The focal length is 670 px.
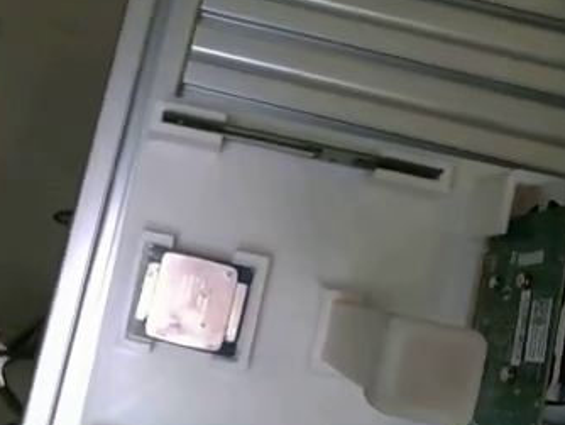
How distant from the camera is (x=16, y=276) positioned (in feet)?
3.697

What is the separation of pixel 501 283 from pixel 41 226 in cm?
98.2

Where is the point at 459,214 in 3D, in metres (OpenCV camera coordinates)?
(0.086, 0.001, 0.344)

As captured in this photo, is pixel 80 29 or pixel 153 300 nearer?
pixel 153 300

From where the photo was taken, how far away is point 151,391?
0.317m

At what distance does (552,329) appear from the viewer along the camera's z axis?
0.884ft

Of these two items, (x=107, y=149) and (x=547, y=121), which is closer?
(x=107, y=149)

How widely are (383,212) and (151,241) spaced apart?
0.115 m

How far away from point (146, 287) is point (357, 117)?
5.48 inches

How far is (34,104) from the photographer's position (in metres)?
1.169

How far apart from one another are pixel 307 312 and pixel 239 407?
5.7 cm

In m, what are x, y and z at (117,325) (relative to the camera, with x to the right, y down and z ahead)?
(-0.080, 0.055, 0.316)

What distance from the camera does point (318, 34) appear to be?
13.99 inches

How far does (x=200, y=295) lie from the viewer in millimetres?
312

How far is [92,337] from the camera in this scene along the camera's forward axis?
0.325 metres

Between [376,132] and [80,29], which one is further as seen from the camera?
[80,29]

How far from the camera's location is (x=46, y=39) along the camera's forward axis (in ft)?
3.888

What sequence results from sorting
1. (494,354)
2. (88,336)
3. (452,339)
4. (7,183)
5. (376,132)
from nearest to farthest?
(452,339), (494,354), (88,336), (376,132), (7,183)

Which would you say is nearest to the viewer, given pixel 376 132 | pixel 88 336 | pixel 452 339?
pixel 452 339

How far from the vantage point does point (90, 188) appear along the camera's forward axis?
1.087ft

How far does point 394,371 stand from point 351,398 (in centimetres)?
14.5

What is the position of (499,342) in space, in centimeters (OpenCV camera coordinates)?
(9.4, 5.7, 30.2)

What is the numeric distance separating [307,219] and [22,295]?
3.048 feet
